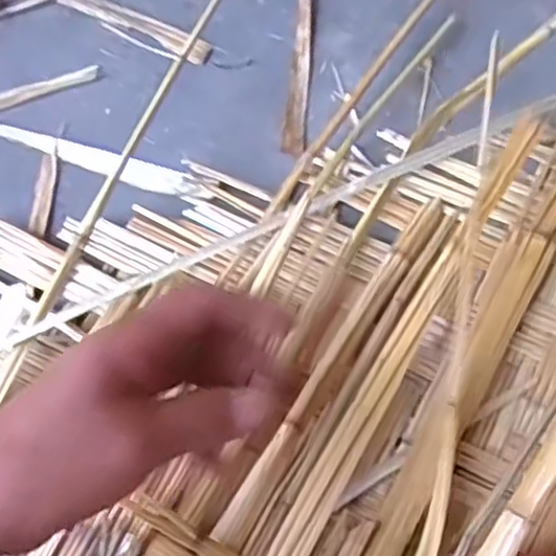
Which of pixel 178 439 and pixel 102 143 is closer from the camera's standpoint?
pixel 178 439

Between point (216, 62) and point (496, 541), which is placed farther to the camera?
point (216, 62)

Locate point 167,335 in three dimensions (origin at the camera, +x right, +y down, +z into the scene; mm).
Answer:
(-43, 23, 289)

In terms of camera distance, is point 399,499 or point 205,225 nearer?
point 399,499

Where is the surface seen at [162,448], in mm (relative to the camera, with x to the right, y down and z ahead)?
(-44, 66, 282)

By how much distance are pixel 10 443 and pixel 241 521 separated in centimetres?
17.5

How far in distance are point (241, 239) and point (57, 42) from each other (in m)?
0.23

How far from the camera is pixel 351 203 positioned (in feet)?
1.57

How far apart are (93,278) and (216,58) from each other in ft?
0.62

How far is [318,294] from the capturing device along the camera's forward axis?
45.4 centimetres

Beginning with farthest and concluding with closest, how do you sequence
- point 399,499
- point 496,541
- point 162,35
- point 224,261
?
point 162,35 > point 224,261 > point 399,499 > point 496,541

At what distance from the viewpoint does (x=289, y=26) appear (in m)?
0.56

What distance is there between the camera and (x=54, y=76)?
547mm

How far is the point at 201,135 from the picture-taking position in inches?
20.58

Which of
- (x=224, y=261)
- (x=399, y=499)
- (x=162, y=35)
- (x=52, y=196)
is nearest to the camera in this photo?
(x=399, y=499)

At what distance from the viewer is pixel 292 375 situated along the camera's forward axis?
0.45m

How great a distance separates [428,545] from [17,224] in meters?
0.34

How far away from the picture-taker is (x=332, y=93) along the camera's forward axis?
0.53 meters

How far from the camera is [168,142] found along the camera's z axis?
0.52m

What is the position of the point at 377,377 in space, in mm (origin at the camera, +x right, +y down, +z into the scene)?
(55, 55, 412)

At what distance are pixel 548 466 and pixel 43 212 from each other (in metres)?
0.35

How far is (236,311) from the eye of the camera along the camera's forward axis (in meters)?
0.31

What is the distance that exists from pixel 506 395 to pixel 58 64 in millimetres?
386
